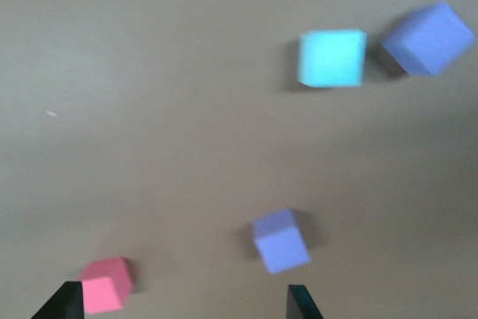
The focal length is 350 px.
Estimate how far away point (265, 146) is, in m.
0.51
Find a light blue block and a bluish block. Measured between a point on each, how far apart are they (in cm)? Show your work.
Light blue block: at (332, 54), depth ≈ 40.8 cm
Bluish block: at (431, 37), depth ≈ 39.3 cm
Offset in the image plane ≈ 11.0 cm
Depth offset = 40.8 - 39.3 = 1.5 cm
Distance = √(offset in the image plane² + depth offset²) = √(11.0² + 1.5²) = 11.1 cm
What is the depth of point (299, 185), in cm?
52.0
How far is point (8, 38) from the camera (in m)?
0.48
